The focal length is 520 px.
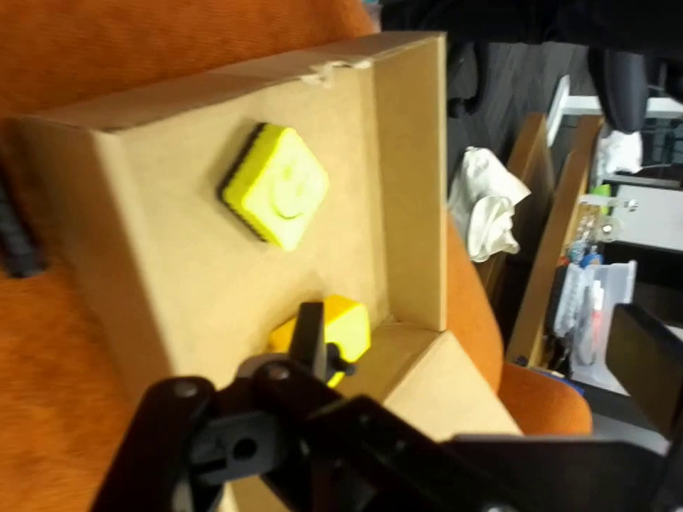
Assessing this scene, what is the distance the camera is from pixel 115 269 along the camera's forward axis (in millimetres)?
196

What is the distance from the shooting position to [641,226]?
1899 millimetres

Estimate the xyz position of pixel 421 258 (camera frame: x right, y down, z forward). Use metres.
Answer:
(0.064, 0.002, 0.412)

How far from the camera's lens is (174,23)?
23.5 centimetres

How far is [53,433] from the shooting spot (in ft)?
0.76

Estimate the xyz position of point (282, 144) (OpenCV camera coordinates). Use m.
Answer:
(-0.031, -0.059, 0.275)

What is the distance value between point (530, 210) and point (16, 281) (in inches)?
81.63

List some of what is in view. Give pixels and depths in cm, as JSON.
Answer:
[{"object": "cardboard box", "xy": [409, 178], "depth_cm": 38.4}, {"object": "yellow box", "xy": [284, 189], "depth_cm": 28.5}]

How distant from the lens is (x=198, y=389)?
0.358ft

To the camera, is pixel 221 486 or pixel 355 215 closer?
pixel 221 486

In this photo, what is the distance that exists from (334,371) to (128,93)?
20.0cm

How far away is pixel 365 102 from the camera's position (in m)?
0.36

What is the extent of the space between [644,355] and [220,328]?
21.6 centimetres

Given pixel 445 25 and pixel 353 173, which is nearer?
pixel 353 173

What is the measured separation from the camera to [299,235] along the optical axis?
304 millimetres

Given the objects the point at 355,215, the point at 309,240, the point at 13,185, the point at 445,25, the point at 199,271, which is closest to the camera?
the point at 13,185

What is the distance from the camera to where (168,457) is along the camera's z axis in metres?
0.09

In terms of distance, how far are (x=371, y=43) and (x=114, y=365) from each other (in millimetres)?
225
